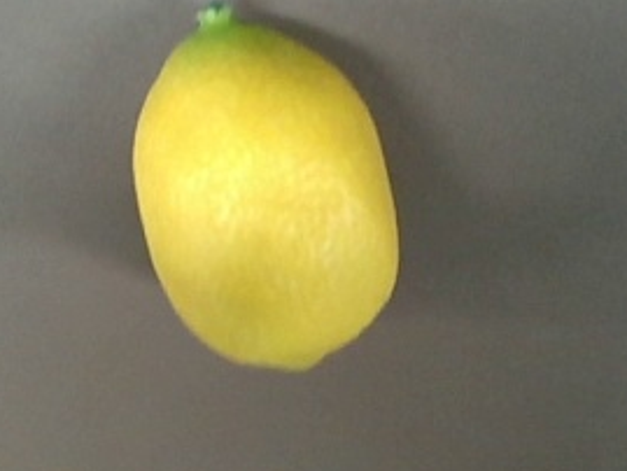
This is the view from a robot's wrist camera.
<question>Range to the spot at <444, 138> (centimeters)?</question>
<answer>25.7 centimeters</answer>
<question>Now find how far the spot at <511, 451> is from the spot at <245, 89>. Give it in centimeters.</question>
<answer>16.5 centimeters</answer>
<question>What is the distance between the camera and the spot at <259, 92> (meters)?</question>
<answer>0.206 meters</answer>
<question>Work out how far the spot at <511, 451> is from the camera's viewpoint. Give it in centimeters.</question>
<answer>30.5 centimeters</answer>
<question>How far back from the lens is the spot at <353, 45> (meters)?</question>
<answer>0.245 meters</answer>
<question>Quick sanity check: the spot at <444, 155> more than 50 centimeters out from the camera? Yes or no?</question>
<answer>No</answer>
